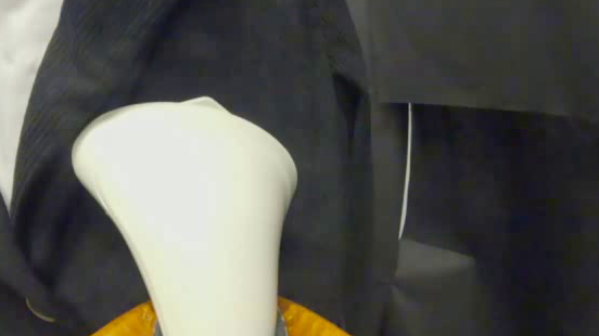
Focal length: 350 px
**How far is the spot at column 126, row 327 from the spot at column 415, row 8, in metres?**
around 0.654 m

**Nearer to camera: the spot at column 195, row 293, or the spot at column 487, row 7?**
the spot at column 195, row 293

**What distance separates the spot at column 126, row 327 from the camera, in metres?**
around 0.102 m

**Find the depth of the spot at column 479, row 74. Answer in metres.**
around 0.492 m

